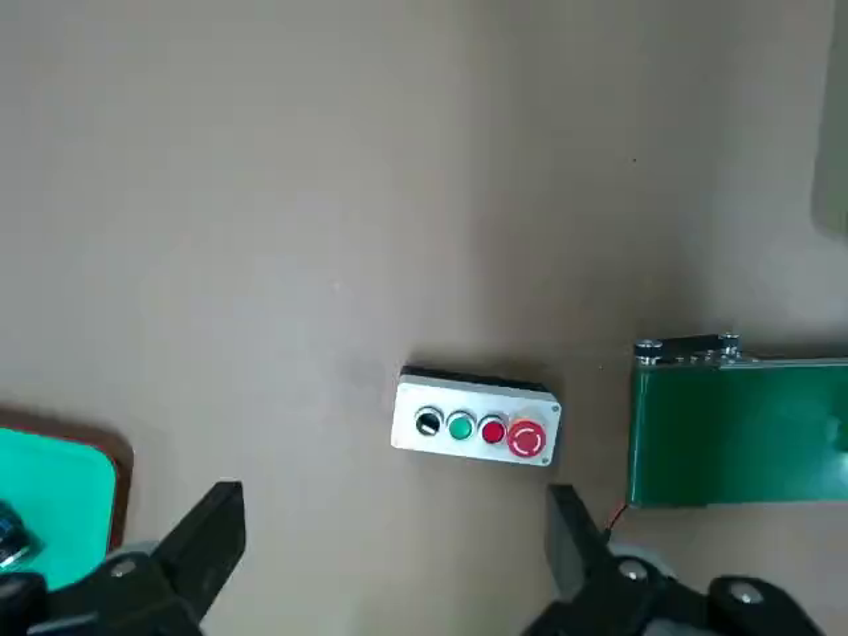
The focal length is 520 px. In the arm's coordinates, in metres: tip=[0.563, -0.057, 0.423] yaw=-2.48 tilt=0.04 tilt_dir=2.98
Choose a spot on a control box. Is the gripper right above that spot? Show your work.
Control box: pixel (477, 422)
Spot straight below the gripper: (414, 311)
Error right in the picture ≈ 0.064 m
Error up in the picture ≈ -0.105 m
Picture right, in the arm's axes = (cos(yaw), sin(yaw)) = (cos(-2.48), sin(-2.48)) = (-0.789, -0.614)
Picture up, in the arm's axes = (-sin(yaw), cos(yaw)) = (0.614, -0.789)
Move = error right × picture right + error up × picture up = 0.064 × (-0.789, -0.614) + (-0.105) × (0.614, -0.789) = (-0.115, 0.044) m
Target = tip + move = (0.563, -0.057) + (-0.115, 0.044) = (0.448, -0.013) m
Distance to move = √((-0.115)² + 0.044²) = 0.123 m
Lined up (within 0.02 m)? 0.123 ≥ 0.02, so no
